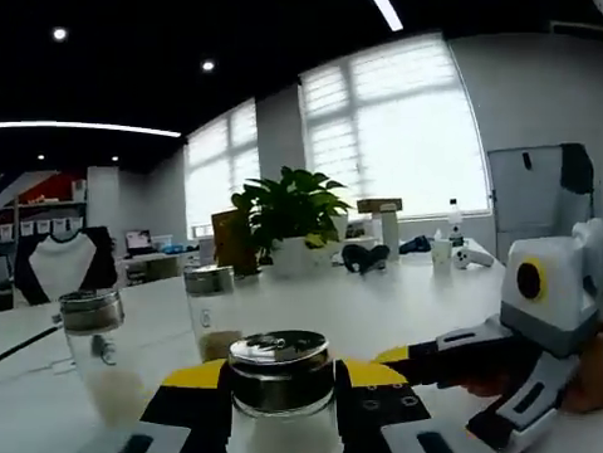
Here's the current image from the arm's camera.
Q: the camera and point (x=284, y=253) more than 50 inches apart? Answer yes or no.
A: no
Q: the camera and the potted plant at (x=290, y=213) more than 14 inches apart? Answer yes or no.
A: yes
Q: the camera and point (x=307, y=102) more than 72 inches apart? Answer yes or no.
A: yes
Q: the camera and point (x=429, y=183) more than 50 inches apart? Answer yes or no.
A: yes
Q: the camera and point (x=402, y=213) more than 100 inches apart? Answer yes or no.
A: no
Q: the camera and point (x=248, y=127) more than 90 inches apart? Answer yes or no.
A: yes
